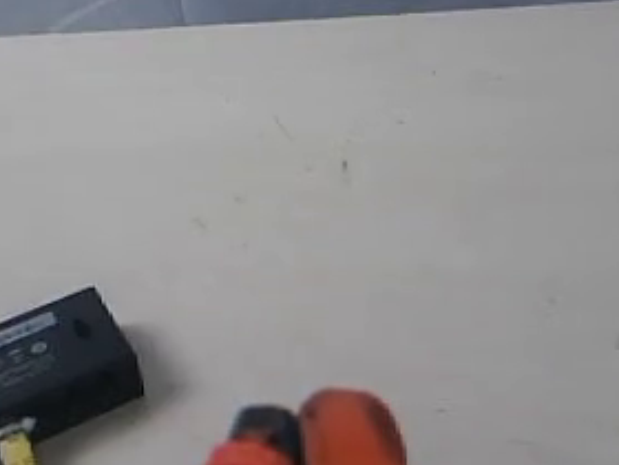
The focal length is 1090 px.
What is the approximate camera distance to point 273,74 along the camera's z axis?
652 millimetres

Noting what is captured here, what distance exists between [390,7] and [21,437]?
20.14 inches

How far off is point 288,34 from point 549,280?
288mm

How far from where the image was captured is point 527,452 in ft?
1.313

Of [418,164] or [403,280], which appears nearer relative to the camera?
[403,280]

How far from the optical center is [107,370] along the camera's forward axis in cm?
42.8

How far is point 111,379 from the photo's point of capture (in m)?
0.432

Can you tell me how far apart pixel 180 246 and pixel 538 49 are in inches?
10.09

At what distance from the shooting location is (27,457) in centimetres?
40.5

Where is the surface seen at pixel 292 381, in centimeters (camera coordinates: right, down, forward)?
(-0.7, 6.0, 44.1)

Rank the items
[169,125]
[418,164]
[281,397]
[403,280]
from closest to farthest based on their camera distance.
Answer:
[281,397] < [403,280] < [418,164] < [169,125]

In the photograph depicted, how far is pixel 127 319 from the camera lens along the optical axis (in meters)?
0.483

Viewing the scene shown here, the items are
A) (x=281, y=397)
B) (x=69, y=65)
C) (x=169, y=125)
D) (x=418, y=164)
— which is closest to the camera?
(x=281, y=397)

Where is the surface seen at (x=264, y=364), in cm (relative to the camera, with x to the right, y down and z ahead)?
(-1.9, 5.4, 45.1)

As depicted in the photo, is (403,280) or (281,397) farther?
(403,280)

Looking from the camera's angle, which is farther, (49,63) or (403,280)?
(49,63)

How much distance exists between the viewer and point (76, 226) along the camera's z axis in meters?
0.545

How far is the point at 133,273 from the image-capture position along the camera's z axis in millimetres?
511

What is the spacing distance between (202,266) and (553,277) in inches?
6.27

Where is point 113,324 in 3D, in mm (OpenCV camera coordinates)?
(-80, 37, 445)

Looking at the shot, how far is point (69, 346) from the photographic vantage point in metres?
0.437

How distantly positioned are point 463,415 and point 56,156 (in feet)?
0.963

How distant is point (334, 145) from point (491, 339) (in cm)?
17.2
